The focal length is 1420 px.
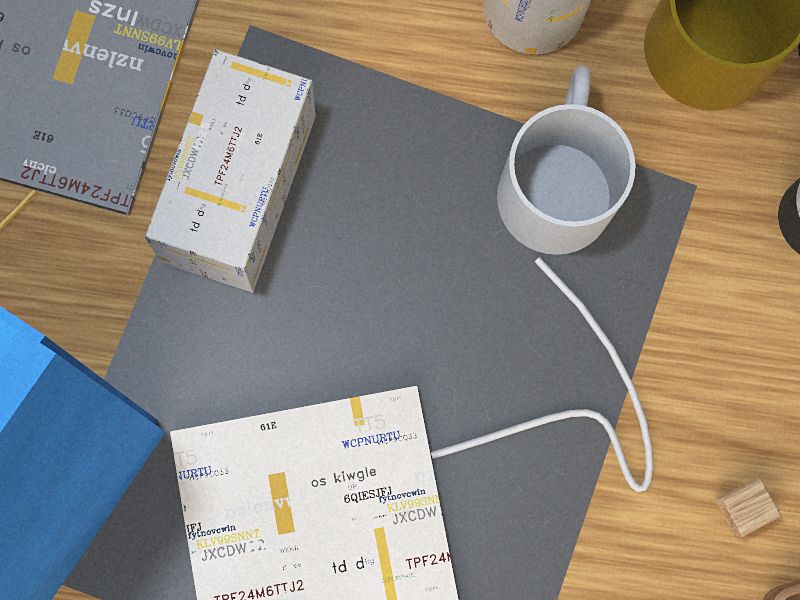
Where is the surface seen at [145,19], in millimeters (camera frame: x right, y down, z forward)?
(-168, -185, 939)

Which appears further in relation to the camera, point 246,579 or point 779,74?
point 779,74

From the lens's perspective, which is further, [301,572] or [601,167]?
[601,167]

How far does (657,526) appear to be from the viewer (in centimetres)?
89.5

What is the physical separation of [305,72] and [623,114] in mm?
213

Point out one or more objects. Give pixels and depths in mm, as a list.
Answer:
- mug [565, 174]: 932 mm

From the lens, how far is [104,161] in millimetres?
920

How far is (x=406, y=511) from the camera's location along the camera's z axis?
881 mm

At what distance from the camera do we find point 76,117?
0.925m

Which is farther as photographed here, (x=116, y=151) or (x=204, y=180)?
(x=116, y=151)

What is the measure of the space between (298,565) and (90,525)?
0.128 m

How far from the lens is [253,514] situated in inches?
34.56

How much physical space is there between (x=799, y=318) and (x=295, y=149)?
0.343 meters

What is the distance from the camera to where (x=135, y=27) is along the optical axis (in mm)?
937

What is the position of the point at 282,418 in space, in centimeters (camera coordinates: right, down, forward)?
(-7.3, 7.4, 88.9)

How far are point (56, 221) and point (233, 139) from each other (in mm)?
145

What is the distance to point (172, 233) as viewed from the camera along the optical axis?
33.33 inches

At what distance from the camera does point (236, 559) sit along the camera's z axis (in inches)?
34.35
